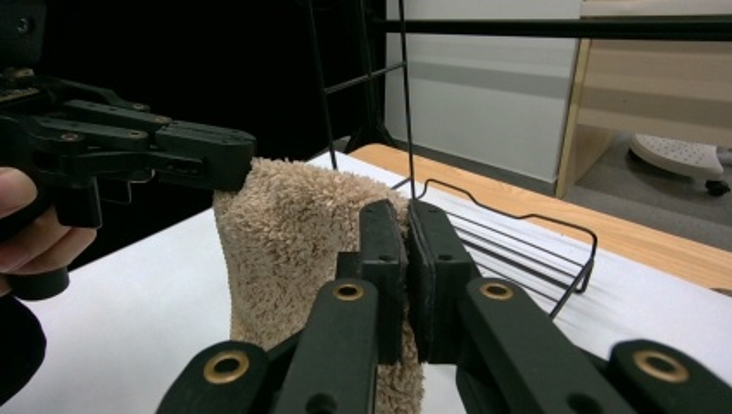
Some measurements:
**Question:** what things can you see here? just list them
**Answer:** tan towel, two black grippers, black wire rack, white tabletop, part of a hand

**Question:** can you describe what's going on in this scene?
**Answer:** two black grippers are holding a fluffy tan towel over a white surface, and a person's hand is visible by the one on the left. a black wire rack stands behind the towel. further back there's a strip of light wood, pale panels and a grey floor.

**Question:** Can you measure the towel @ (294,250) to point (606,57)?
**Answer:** The distance is about 140.1 centimeters.

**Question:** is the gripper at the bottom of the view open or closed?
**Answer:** pretty much closed

